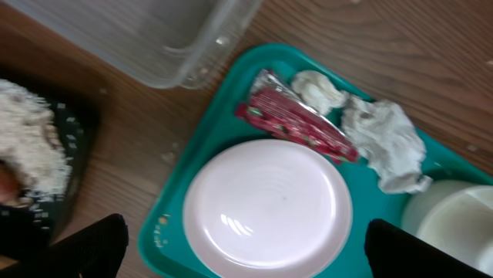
gripper-frame up/down to the black tray near (29, 228)	0.15 m down
sideways move to the black tray near (29, 228)	0.26 m to the left
tool tip to the white round plate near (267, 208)	0.21 m
